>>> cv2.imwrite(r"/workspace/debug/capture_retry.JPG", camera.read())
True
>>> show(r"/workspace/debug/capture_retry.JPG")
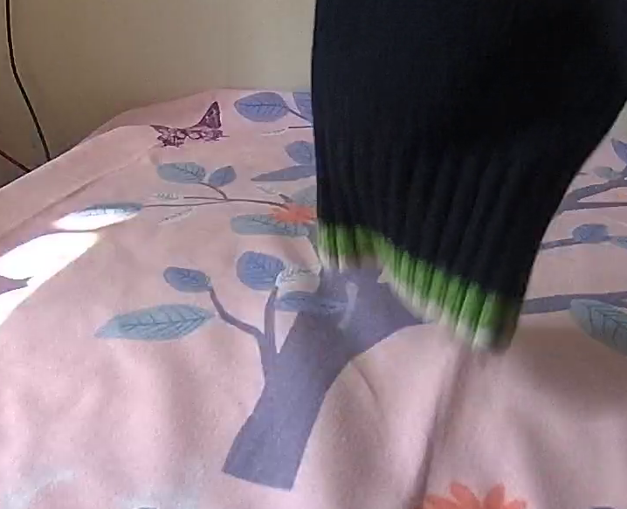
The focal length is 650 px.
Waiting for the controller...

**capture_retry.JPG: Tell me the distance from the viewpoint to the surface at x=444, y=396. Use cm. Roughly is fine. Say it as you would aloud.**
Nineteen centimetres.

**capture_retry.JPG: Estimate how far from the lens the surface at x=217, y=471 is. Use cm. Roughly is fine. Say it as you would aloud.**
Seventeen centimetres.

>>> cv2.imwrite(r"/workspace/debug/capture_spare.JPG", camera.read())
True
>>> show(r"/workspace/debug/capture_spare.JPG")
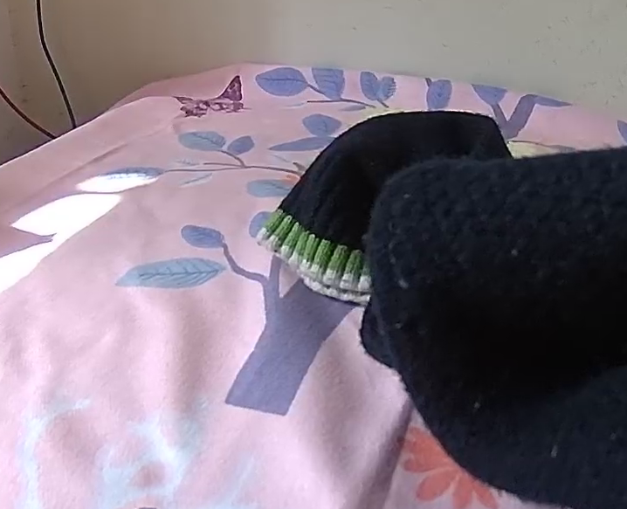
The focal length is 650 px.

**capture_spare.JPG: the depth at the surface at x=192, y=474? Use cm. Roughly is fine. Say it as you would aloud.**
Seventeen centimetres.

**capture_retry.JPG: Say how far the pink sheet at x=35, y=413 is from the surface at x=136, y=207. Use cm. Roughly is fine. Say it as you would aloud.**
Seventeen centimetres.

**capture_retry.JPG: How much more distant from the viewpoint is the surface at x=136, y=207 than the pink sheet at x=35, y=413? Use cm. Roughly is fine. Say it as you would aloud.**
Sixteen centimetres.

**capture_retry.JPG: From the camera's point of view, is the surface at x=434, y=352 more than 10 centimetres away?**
Yes.

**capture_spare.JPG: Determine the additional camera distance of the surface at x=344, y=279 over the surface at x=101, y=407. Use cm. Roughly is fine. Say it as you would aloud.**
Four centimetres.

